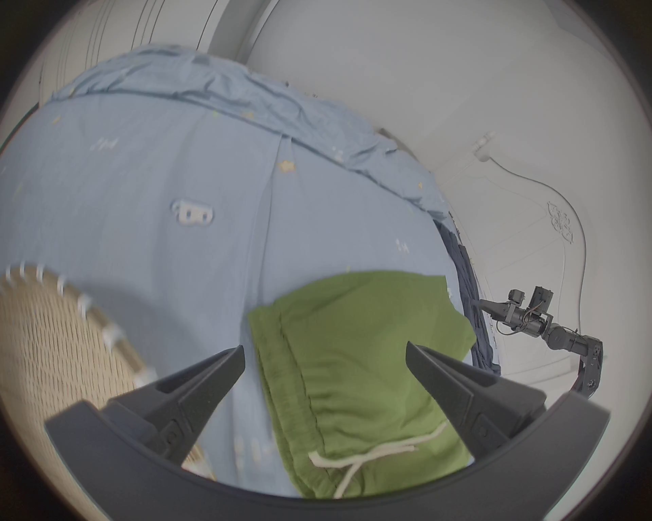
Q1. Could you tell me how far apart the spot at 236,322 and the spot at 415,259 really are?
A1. 40.5 cm

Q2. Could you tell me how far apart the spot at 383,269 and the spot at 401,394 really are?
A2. 20.4 cm

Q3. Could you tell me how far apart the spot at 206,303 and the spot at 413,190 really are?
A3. 66.6 cm

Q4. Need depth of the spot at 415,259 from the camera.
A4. 40.7 cm

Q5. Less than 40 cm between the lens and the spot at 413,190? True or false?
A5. false

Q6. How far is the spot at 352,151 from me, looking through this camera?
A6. 41.8 cm

